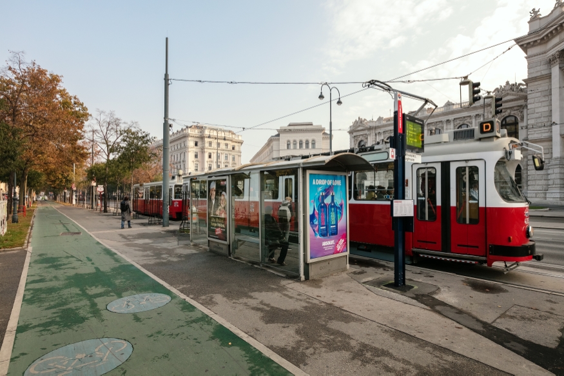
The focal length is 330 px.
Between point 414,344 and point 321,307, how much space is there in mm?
1738

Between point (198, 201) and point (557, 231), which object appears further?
point (557, 231)

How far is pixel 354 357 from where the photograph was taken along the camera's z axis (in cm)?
398

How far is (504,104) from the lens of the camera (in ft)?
146

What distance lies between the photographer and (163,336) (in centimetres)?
449

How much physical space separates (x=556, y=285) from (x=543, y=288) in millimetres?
521

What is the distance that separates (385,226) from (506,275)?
2.97 m

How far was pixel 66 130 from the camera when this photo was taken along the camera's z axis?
22656 mm

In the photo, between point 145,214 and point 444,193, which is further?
point 145,214

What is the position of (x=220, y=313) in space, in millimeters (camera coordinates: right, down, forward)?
(-1004, 2051, 5418)

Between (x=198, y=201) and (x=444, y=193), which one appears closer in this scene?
(x=444, y=193)

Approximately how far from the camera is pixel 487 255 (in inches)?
296

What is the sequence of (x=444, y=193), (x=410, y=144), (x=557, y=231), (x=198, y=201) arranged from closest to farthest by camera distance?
(x=410, y=144), (x=444, y=193), (x=198, y=201), (x=557, y=231)

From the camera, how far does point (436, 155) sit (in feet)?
27.6

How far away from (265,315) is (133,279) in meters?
3.77

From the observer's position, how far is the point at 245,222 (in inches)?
380

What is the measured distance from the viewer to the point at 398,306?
580cm

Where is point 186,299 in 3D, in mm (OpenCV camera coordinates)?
(-1752, 2047, 6066)

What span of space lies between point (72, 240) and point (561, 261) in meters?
16.9

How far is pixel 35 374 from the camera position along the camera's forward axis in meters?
3.60

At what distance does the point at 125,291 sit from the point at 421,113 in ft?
180

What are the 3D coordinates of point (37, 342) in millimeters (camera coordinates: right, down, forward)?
(-3223, 2036, 4348)

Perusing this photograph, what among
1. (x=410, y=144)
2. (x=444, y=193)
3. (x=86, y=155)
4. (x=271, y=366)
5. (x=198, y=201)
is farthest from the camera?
(x=86, y=155)
